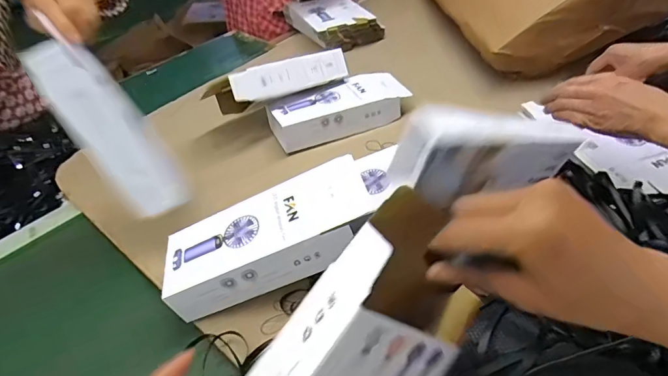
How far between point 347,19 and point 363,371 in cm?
90.6

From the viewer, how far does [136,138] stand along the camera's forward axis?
0.518 metres

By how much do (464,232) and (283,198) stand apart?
0.988 feet

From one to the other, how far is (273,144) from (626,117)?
0.508 m

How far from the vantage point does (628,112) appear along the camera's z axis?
1.570 feet

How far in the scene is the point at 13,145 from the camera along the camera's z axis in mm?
809

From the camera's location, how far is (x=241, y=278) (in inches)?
18.14

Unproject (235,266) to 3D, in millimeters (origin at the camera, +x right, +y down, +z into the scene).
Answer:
(-109, 86, 457)

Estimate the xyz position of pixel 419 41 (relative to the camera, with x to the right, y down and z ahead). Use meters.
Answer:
(0.219, -0.374, 1.058)

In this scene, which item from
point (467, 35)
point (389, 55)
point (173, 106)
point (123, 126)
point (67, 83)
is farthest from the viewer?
point (389, 55)

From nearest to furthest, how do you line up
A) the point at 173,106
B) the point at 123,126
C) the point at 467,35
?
the point at 123,126, the point at 173,106, the point at 467,35

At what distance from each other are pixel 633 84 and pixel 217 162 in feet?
1.908

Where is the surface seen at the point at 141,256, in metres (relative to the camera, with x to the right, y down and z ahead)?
(-0.270, 0.097, 0.582)

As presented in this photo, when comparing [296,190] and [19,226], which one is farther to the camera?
[19,226]

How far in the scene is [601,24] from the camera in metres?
0.784

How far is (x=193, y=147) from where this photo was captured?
0.665 meters

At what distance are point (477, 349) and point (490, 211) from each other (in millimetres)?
215

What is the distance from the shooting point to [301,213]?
473 mm

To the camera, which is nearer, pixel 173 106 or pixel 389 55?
pixel 173 106

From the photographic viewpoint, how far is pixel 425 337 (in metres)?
0.241

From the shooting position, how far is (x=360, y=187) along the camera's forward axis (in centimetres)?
46.7

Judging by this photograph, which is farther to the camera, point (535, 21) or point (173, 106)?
point (535, 21)

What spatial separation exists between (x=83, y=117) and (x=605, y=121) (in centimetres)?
60.3
